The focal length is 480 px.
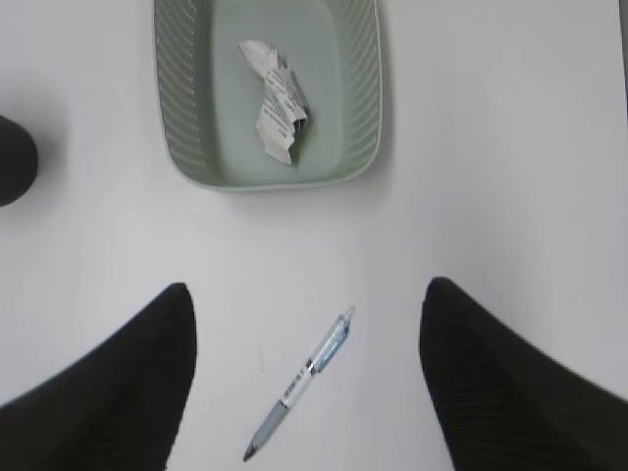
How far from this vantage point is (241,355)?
0.40 meters

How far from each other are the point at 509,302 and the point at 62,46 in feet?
1.42

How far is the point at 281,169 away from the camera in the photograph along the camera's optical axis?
0.41m

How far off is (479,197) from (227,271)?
0.22 meters

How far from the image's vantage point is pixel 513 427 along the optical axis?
0.242 ft

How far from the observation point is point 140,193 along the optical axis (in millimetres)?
399

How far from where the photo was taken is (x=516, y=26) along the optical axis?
42.7cm

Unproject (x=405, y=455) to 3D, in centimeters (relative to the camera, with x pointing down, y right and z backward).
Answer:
(19.5, 7.3, -39.7)

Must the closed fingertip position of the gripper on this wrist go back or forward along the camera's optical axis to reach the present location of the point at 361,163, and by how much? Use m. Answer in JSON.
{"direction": "forward", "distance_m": 0.235}

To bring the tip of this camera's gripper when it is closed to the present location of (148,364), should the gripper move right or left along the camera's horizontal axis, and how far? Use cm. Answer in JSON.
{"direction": "left", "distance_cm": 2.9}

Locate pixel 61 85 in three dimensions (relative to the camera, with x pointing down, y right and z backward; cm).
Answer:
(-10.9, -21.0, -40.1)

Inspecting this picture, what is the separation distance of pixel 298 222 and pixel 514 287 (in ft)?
0.63

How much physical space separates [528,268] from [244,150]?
262 millimetres

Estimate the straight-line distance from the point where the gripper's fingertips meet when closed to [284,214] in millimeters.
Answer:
287

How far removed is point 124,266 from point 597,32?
17.95 inches

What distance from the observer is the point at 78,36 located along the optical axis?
0.40 metres

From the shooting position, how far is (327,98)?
1.370ft

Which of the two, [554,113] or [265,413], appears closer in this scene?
[265,413]

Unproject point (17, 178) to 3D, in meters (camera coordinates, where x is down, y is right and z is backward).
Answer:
(-0.030, -0.227, -0.369)

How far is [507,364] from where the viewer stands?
8.1cm

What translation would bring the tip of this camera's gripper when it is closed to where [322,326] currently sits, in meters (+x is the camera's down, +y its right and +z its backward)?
(0.065, 0.006, -0.279)

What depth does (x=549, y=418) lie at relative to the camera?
0.216 feet

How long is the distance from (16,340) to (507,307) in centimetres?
40.2
